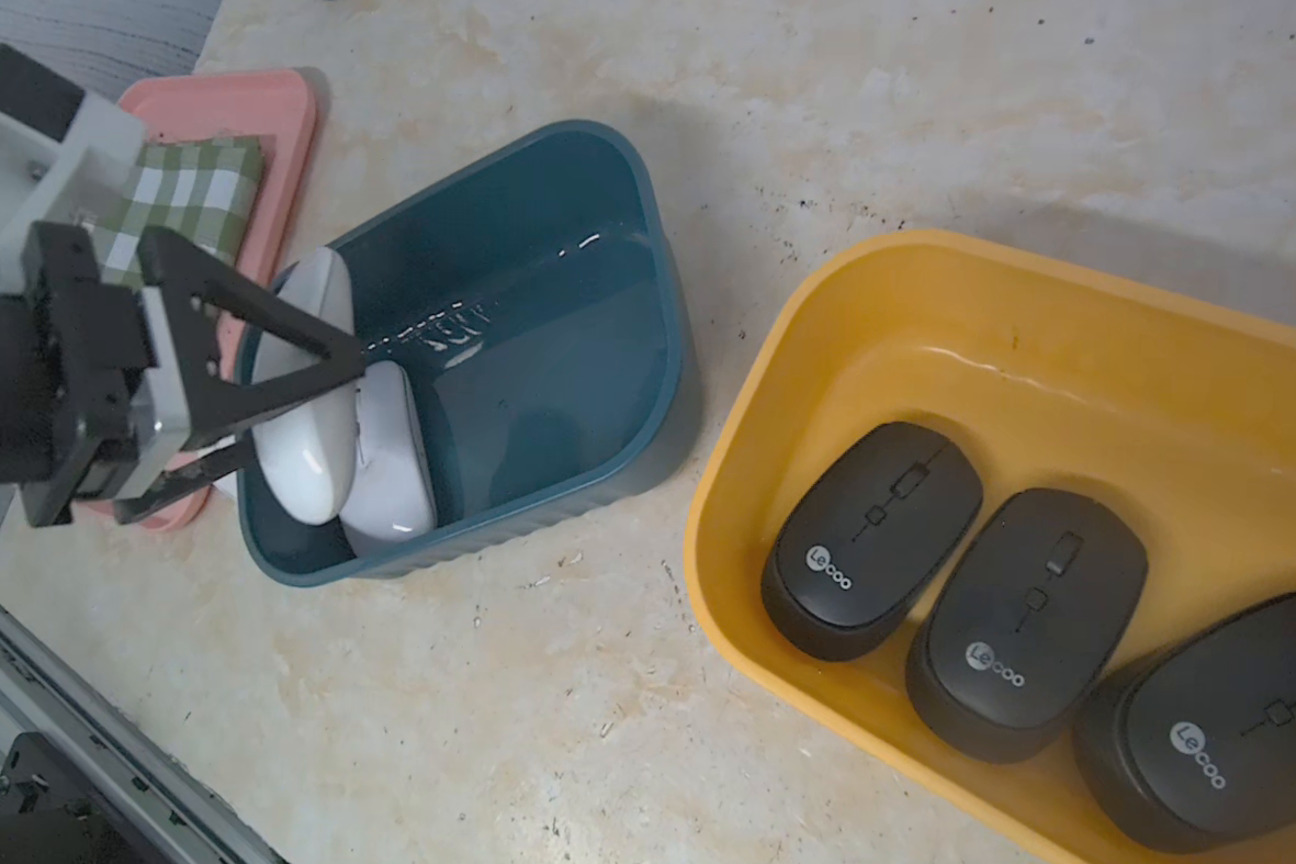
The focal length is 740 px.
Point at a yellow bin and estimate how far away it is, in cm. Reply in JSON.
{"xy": [1295, 460], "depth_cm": 25.6}
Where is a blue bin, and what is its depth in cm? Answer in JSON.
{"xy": [513, 272], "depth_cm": 40.3}
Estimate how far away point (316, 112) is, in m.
0.490
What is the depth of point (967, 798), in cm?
22.5
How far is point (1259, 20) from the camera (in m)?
0.290
